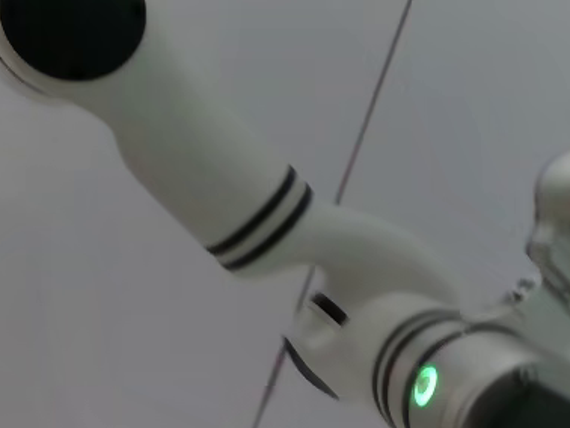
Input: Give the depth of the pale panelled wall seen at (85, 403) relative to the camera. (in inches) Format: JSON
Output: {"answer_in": 27.0}
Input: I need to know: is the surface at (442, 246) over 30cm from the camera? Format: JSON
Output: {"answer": true}
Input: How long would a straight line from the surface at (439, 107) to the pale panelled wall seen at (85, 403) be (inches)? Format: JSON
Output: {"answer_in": 14.2}
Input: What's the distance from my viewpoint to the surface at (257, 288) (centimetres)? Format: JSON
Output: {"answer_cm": 71.2}
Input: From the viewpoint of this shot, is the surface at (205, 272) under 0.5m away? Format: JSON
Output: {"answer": false}
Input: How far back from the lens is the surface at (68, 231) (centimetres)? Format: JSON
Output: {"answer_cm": 68.0}
